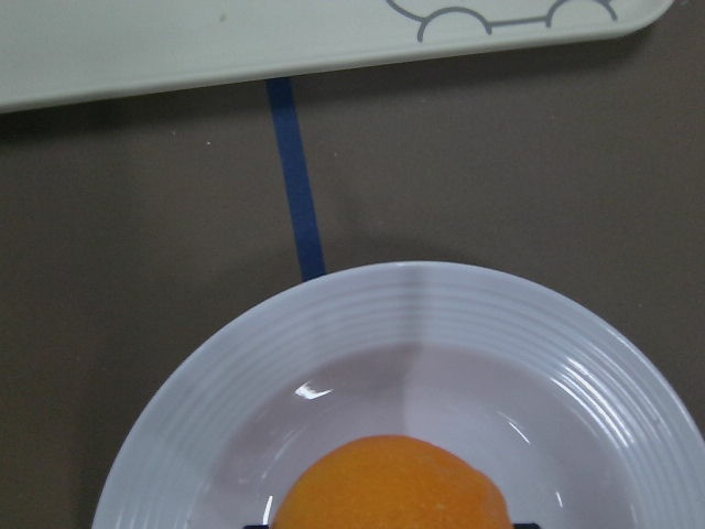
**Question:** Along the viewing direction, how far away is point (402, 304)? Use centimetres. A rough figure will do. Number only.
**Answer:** 18

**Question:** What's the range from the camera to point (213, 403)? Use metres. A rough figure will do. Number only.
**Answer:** 0.17

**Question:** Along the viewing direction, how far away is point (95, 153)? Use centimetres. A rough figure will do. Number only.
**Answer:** 21

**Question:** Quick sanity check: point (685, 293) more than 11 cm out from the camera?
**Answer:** Yep.

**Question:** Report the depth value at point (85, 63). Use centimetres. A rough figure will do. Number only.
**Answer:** 20

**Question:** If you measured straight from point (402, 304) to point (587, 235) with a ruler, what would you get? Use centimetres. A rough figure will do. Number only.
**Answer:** 10

